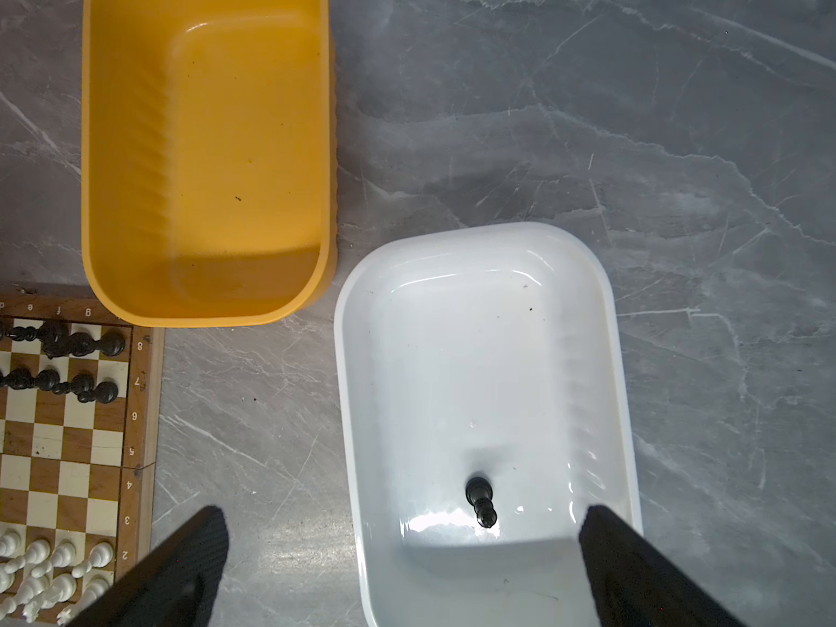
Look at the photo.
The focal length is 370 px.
[request] how far is the white tub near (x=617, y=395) away from the gripper tips
[A] 85 mm
[B] 167 mm
[reply] B
